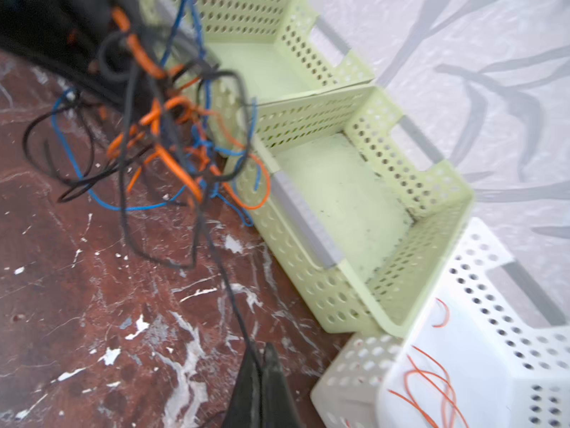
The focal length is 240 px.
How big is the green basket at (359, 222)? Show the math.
Actual span ≈ 21.2 cm
Opposite edges: (291, 99), (425, 300)
Apparent span = sqrt((425 - 291)^2 + (300 - 99)^2) = 242 px
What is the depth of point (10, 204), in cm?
18.0
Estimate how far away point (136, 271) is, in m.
0.19
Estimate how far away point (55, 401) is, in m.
0.14
